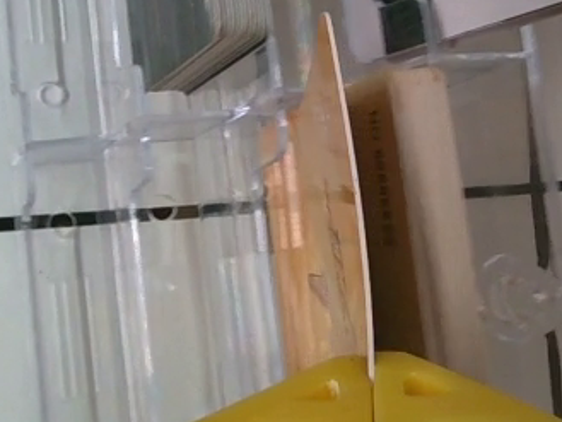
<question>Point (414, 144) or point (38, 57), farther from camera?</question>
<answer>Point (38, 57) lies farther out.</answer>
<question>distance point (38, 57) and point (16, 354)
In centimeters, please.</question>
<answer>Roughly 8 cm.</answer>
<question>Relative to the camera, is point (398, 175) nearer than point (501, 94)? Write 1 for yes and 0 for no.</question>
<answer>1</answer>
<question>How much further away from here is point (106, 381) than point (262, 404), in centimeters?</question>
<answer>The gap is 12 cm.</answer>
